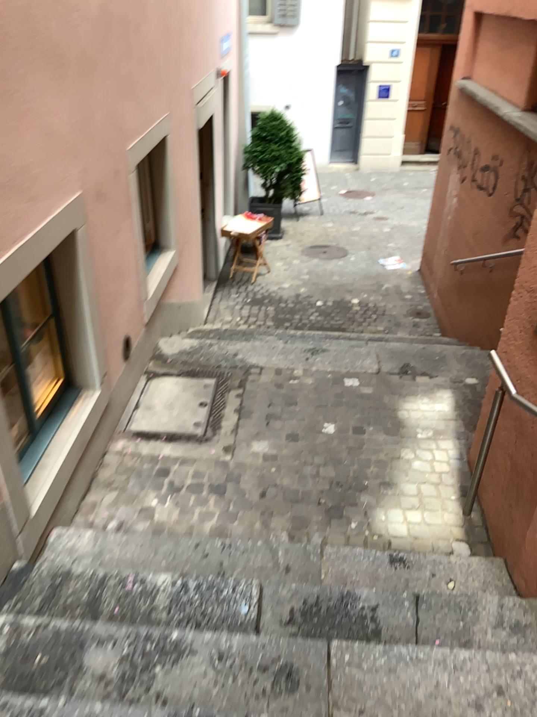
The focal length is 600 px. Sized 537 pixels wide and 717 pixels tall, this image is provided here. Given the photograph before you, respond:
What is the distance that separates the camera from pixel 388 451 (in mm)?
3598

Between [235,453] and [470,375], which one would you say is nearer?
[235,453]

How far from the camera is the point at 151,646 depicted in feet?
6.45

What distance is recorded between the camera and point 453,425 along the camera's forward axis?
3834mm

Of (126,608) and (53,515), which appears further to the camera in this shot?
(53,515)

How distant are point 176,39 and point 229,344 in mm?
2552

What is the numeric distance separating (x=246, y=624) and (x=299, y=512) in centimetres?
98

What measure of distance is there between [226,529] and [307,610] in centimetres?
80

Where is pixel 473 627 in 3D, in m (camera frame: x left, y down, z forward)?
(-0.76, 1.02, 2.22)

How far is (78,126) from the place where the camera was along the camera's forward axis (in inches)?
111

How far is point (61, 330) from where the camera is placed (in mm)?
3158

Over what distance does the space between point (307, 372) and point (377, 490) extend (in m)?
1.30

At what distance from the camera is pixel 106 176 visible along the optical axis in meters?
3.31

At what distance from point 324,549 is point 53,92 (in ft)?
7.62

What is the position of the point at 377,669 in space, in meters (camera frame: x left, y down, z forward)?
(-0.35, 1.01, 1.91)

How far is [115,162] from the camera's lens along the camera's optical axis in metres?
3.43

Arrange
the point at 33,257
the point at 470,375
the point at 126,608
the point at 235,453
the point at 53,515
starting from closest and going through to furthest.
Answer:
the point at 126,608
the point at 33,257
the point at 53,515
the point at 235,453
the point at 470,375

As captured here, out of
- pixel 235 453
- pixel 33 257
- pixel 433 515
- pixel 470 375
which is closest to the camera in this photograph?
pixel 33 257

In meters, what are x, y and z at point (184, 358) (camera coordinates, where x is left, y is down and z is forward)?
(0.62, 0.06, 4.53)

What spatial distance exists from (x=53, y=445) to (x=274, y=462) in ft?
4.17

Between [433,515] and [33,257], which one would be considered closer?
[33,257]

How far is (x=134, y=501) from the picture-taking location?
124 inches

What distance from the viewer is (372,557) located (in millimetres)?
2688
